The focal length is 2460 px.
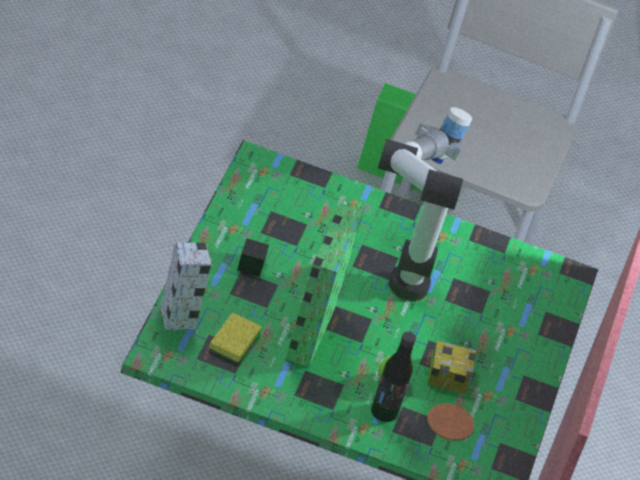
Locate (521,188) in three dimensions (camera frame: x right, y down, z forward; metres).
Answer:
(0.531, -0.136, 6.477)

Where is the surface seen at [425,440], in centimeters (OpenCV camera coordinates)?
(22.3, 42.3, 518.8)

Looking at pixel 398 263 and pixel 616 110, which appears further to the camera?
pixel 616 110

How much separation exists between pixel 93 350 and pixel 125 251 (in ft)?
1.287

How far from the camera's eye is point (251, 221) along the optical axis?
557.2cm

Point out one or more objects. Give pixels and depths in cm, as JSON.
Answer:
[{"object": "block", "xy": [253, 257], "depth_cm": 541.1}, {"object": "box", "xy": [185, 285], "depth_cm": 518.3}]

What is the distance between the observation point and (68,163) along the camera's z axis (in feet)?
22.548

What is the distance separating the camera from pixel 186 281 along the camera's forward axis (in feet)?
16.979

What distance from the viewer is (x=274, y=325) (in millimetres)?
5345

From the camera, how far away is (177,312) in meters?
5.237

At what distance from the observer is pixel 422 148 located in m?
5.530

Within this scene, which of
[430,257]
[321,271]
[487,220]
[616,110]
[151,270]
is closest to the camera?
[321,271]

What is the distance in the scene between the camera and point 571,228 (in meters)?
7.116

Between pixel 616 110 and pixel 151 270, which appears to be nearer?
pixel 151 270

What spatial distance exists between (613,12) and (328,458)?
1.393 meters

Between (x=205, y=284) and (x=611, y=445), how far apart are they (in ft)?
5.646

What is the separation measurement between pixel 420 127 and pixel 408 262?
39.5 centimetres

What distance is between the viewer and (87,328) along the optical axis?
21.078 ft
